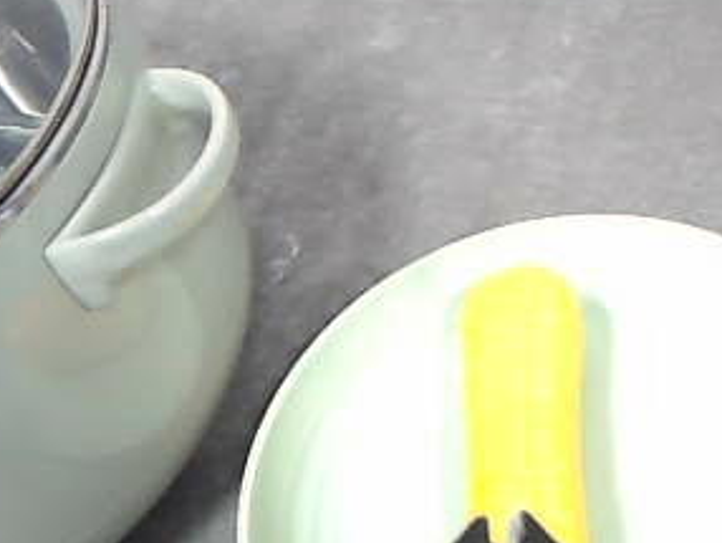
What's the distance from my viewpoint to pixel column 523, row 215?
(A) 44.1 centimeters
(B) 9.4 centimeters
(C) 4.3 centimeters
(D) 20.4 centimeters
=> (A)
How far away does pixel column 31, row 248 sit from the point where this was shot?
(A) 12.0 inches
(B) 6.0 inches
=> (A)
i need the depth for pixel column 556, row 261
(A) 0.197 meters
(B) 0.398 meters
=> (B)
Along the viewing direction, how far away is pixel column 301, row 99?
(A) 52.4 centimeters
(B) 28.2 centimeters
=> (A)
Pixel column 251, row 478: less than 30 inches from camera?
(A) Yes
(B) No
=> (A)
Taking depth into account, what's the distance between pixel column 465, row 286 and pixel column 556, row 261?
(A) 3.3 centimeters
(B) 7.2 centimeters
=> (A)
